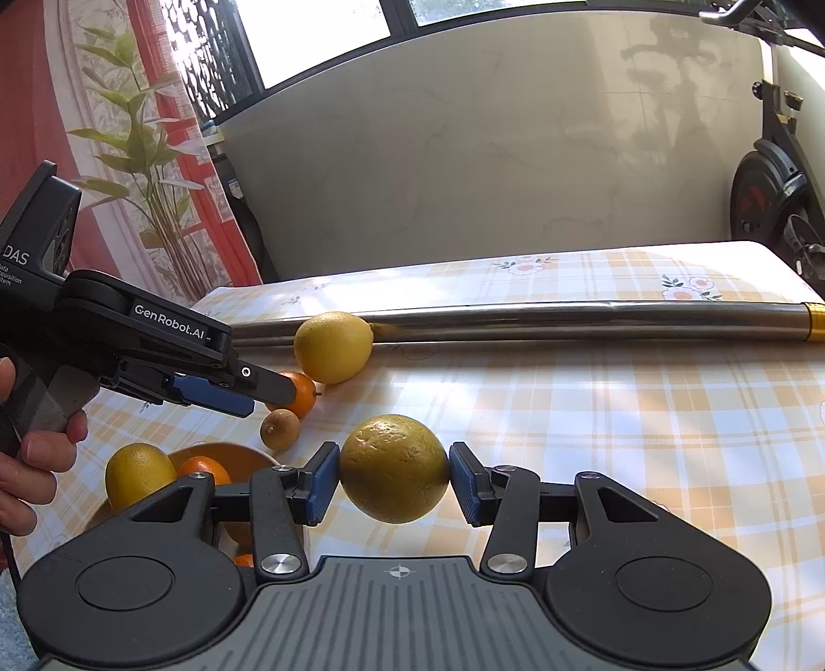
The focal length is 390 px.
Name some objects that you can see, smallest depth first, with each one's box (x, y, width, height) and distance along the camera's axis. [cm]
- metal pole: [233, 301, 592, 47]; 19.8 cm
- brown bowl: [85, 442, 193, 114]; 22.7 cm
- small brown round fruit: [260, 409, 41, 44]; 24.6 cm

